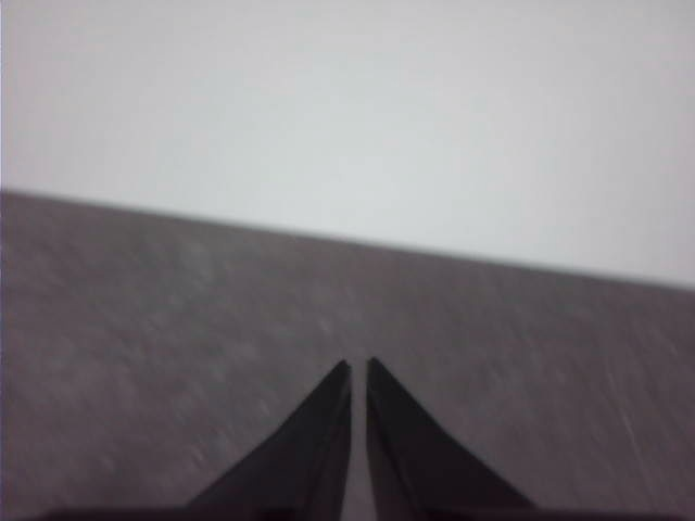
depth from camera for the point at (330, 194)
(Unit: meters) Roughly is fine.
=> about 0.74 m
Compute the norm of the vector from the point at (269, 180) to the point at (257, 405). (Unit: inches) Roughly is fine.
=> about 17 in
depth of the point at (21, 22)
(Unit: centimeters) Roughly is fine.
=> about 68 cm
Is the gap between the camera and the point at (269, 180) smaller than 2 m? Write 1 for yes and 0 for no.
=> 1
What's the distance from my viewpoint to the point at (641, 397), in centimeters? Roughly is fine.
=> about 46 cm
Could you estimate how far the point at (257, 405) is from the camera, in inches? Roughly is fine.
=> about 15 in
